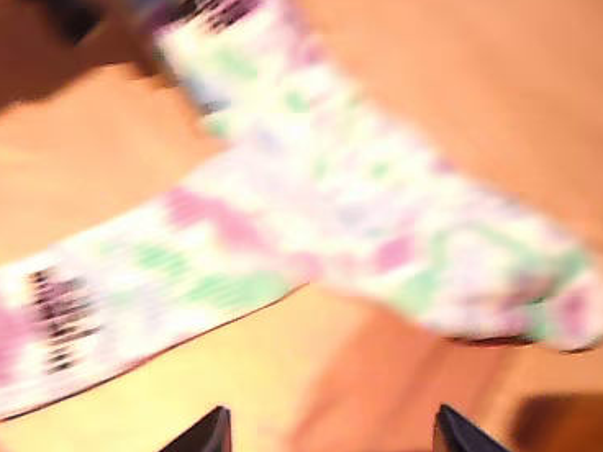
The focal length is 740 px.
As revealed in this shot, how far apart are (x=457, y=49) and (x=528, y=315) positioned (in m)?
0.157

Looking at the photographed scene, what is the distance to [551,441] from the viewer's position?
0.353m

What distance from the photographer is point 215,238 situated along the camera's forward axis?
383mm

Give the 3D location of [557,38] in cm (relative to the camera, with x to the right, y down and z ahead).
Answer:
(14.4, -10.5, 42.1)

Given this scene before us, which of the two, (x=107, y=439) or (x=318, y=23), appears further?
(x=318, y=23)

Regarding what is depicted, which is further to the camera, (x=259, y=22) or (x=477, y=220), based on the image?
(x=259, y=22)

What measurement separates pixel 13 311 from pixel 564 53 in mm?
327

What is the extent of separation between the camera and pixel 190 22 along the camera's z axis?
0.406 m

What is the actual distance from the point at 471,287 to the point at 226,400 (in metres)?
0.132

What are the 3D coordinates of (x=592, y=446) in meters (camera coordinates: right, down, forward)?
(0.141, 0.107, 0.351)

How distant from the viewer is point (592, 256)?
0.380 m

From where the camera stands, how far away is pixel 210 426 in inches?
4.72

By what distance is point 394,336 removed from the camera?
0.372 m

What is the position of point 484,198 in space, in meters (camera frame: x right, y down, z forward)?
(0.090, -0.013, 0.363)

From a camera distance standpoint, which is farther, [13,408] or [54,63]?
[54,63]

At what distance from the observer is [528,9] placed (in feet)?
1.401

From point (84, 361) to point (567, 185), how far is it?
26.6cm

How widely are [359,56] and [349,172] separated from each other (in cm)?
8.2

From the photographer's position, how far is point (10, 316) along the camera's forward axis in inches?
15.04

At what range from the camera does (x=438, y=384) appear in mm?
364

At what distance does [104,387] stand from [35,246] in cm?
8.4
